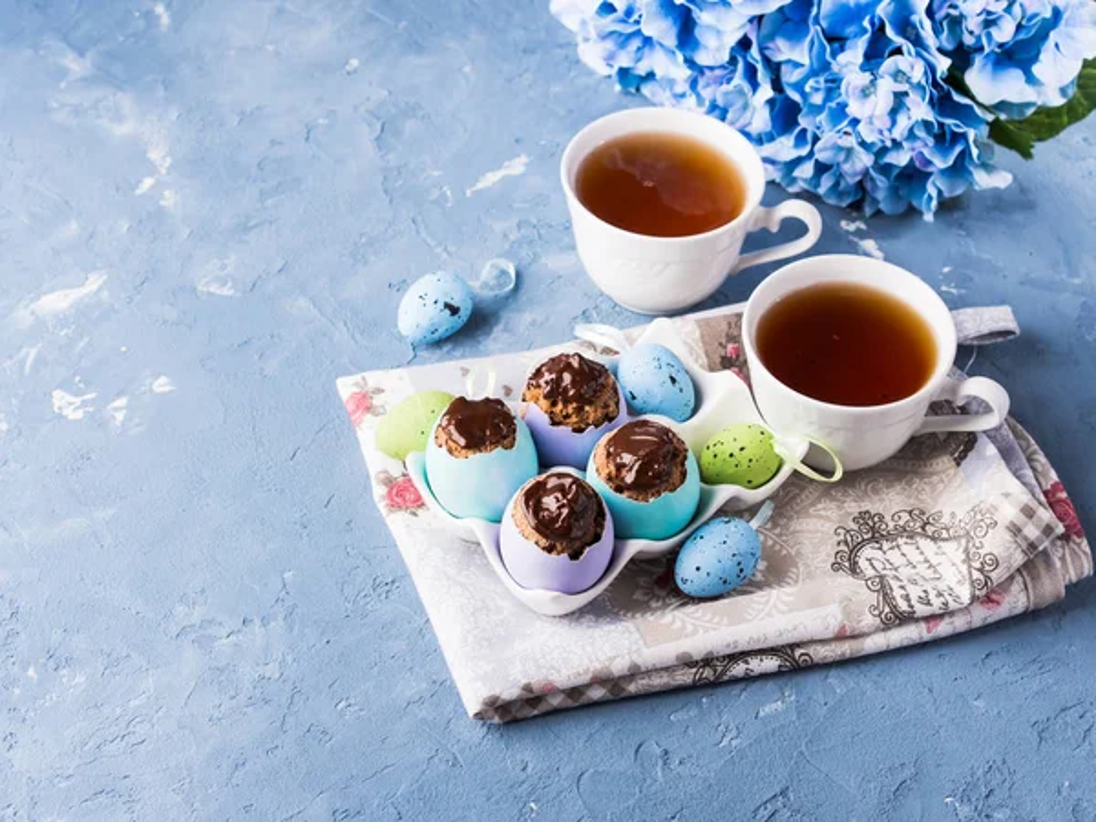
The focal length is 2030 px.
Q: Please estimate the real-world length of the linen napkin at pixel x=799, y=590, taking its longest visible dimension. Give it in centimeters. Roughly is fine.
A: Roughly 26 centimeters.
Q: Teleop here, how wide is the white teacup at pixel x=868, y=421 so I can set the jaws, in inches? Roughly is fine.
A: Roughly 3 inches.
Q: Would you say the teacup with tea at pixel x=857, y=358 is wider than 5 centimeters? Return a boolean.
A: True
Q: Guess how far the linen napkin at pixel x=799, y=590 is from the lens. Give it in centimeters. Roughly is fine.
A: Roughly 77 centimeters.
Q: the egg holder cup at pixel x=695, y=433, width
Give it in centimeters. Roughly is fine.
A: Roughly 10 centimeters.
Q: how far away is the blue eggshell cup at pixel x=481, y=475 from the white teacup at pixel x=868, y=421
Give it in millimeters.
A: Roughly 151 millimeters.
